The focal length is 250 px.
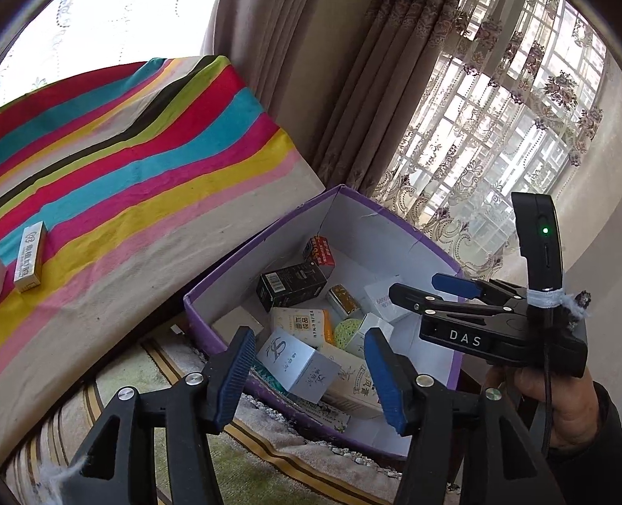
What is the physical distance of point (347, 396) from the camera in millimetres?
212

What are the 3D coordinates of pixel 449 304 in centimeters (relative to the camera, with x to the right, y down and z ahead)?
(9.6, 3.5, 14.9)

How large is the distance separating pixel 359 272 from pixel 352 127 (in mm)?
688

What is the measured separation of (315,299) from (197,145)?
0.310 metres

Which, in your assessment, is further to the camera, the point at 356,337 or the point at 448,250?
the point at 448,250

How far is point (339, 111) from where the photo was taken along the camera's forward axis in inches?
33.97

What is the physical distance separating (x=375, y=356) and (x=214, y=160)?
34.3cm

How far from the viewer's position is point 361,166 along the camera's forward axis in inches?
36.22

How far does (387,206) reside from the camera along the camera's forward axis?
3.663 ft

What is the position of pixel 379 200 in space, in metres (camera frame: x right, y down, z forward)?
(0.333, -0.256, 1.159)

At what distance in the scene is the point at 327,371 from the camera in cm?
18.7

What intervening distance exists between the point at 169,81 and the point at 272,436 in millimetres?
583

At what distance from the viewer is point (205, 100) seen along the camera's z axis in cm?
35.3

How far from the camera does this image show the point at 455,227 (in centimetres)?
94.7

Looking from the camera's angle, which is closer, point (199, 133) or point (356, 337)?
point (356, 337)

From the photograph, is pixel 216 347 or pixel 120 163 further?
pixel 120 163

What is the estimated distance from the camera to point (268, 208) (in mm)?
285

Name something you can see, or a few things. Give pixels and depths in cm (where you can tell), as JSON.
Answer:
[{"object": "narrow white-and-gold carton", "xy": [30, 256]}, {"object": "rainbow-striped cloth", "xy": [124, 158], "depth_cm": 27.6}]
